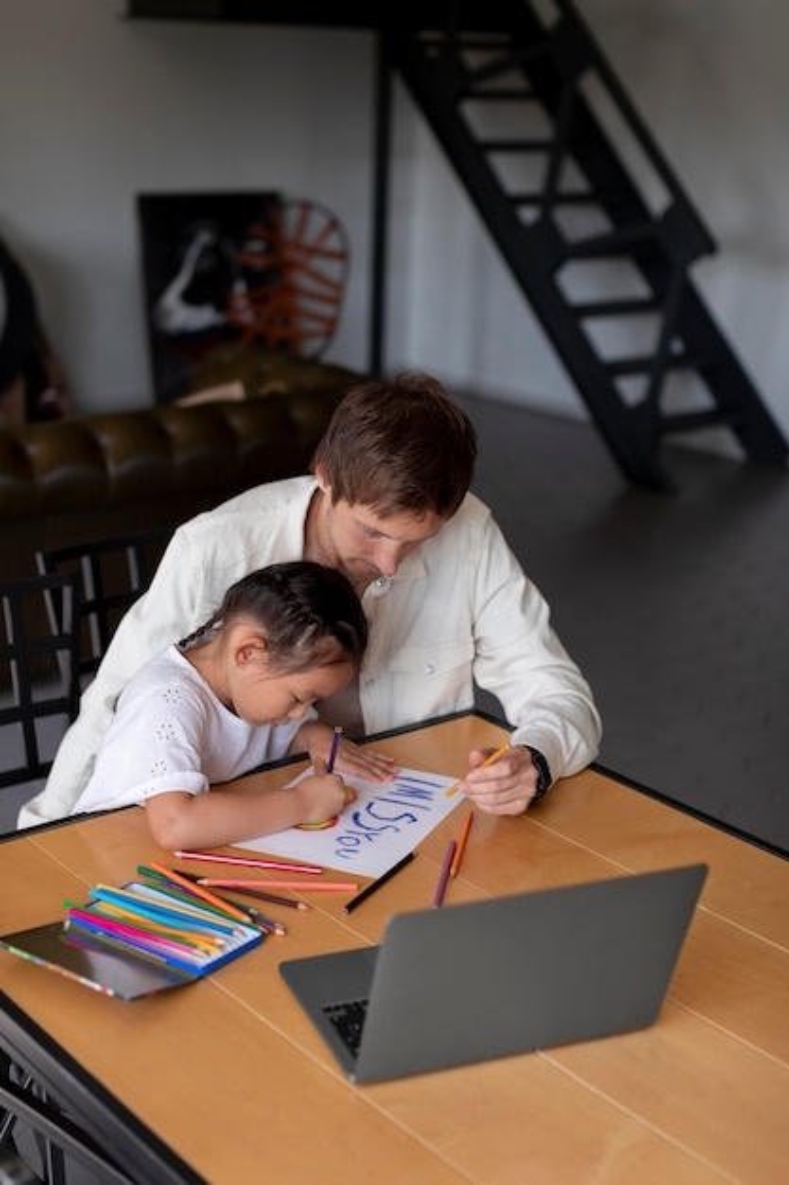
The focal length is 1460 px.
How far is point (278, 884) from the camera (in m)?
1.85
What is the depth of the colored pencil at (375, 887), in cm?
187.4
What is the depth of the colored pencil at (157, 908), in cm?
175.0
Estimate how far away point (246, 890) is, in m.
1.82
